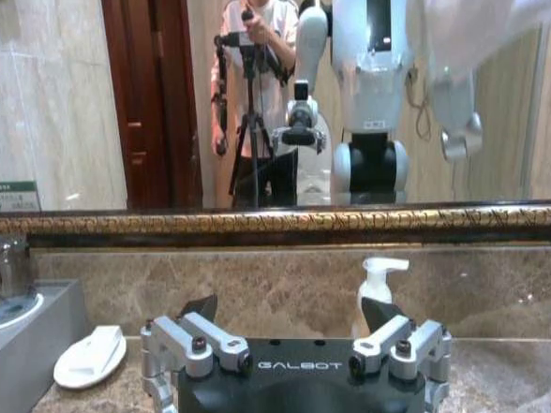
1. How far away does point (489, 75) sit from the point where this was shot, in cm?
~231.4 centimetres.
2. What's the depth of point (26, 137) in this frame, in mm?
~721 millimetres.
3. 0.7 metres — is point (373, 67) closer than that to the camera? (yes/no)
No.
